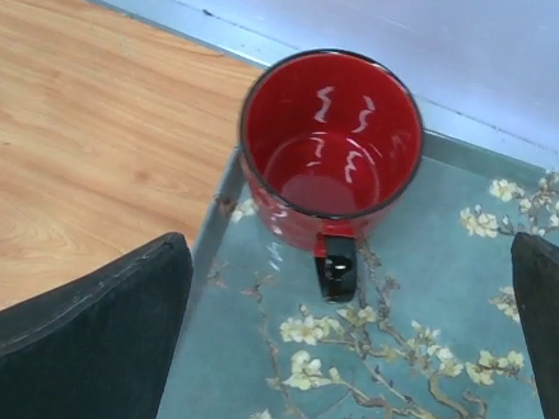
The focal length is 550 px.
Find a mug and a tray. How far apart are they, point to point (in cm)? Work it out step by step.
Mug: pixel (329, 127), depth ~ 32.5 cm
Tray: pixel (371, 392), depth ~ 30.4 cm
Difference in the image plane ~ 15.1 cm
Depth difference = 32.5 - 30.4 = 2.1 cm
Distance = sqrt(difference in the image plane**2 + depth difference**2) = sqrt(15.1**2 + 2.1**2) = 15.2 cm
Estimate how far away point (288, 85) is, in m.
0.279
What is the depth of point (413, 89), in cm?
38.2
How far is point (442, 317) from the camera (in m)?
0.325
